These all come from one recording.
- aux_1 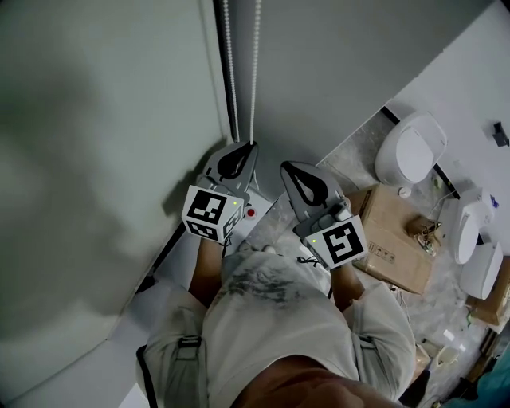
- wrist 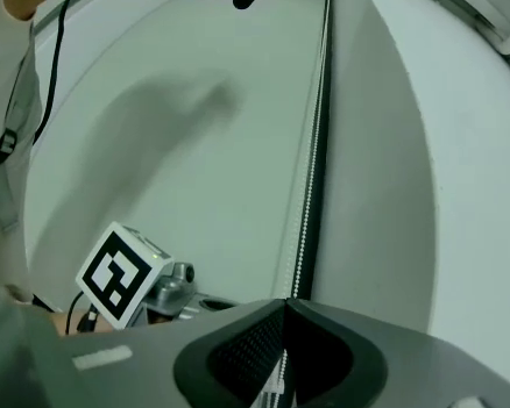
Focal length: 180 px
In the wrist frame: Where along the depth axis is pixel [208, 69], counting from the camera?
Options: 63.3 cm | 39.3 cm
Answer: 39.3 cm
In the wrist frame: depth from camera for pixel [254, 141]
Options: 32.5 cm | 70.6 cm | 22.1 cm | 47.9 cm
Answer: 32.5 cm
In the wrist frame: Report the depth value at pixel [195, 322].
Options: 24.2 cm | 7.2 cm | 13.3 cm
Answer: 7.2 cm
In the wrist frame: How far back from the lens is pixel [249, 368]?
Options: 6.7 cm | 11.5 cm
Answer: 6.7 cm
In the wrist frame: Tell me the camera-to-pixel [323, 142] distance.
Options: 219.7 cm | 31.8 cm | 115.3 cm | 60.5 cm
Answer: 31.8 cm
